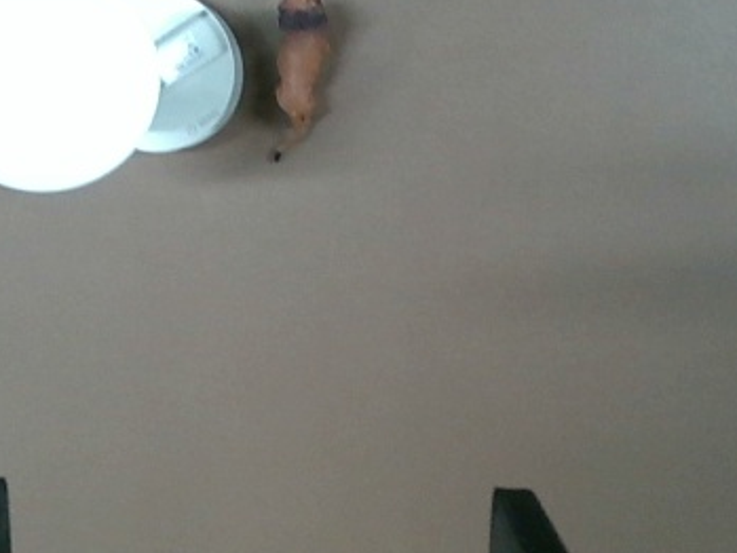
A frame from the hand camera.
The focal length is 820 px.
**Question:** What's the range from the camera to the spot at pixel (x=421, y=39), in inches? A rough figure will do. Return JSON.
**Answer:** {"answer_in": 23}

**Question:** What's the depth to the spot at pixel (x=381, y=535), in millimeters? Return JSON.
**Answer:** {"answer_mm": 677}

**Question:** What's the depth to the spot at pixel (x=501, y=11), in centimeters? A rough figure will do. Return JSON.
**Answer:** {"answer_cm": 59}

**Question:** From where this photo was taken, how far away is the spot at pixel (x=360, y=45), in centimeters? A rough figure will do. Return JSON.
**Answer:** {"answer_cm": 60}

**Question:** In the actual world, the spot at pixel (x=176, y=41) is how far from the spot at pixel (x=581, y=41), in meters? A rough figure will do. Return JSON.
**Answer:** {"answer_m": 0.29}

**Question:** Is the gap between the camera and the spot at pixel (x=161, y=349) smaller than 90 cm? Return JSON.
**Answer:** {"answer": true}

